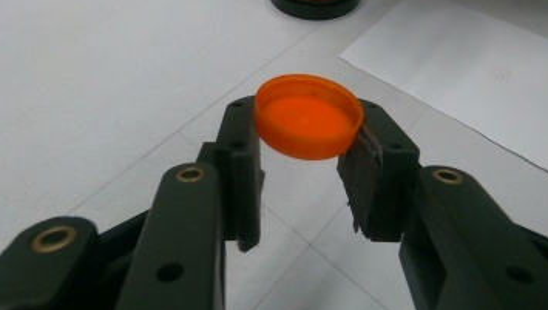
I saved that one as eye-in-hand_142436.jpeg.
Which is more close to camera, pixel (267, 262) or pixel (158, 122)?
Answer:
pixel (267, 262)
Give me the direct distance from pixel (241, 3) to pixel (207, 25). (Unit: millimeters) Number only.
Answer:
33
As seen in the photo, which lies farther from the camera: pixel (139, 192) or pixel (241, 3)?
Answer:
pixel (241, 3)
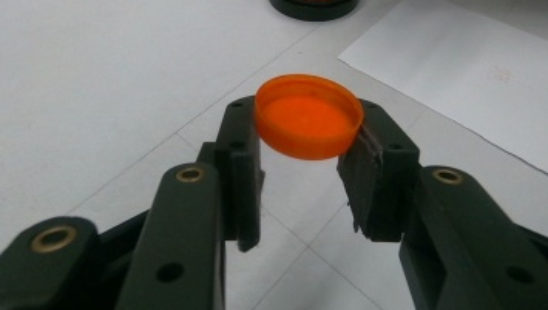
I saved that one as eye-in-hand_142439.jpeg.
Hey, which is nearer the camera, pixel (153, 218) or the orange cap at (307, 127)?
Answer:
pixel (153, 218)
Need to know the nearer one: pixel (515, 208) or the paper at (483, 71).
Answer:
pixel (515, 208)
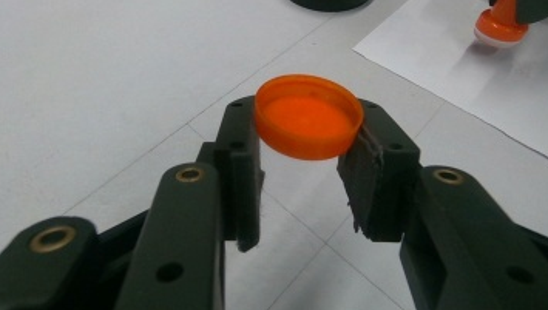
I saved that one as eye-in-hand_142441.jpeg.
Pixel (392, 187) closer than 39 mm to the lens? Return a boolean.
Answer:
False
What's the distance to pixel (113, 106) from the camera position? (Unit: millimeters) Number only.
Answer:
178
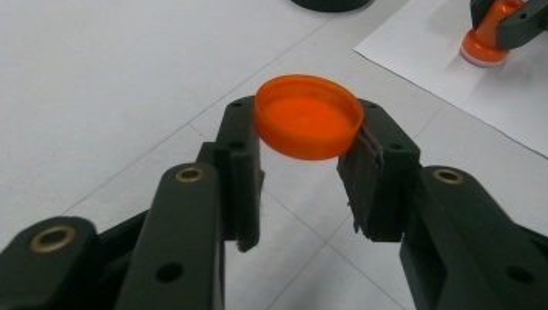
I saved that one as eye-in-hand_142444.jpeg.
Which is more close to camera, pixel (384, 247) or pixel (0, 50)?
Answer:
pixel (384, 247)
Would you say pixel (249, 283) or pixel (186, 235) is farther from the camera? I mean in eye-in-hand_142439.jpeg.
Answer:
pixel (249, 283)
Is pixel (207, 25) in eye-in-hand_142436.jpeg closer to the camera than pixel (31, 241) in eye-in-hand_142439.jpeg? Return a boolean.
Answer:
False
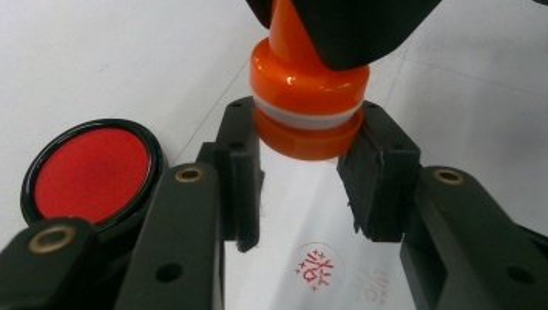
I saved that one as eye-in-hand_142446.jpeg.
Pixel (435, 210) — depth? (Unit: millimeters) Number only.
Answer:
66
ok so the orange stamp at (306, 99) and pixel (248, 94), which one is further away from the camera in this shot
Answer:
pixel (248, 94)
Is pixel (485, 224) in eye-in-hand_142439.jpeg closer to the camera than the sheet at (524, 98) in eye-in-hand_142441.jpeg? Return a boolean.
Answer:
True
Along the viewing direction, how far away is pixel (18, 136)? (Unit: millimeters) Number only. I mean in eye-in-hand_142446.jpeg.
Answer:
195
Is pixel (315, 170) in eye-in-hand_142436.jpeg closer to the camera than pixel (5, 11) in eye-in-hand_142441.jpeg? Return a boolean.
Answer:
True
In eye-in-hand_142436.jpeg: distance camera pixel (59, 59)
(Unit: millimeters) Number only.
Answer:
210
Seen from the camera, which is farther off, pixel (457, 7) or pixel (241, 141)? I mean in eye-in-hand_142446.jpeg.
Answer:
pixel (457, 7)
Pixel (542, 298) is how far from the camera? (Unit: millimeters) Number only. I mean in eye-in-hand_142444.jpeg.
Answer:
39
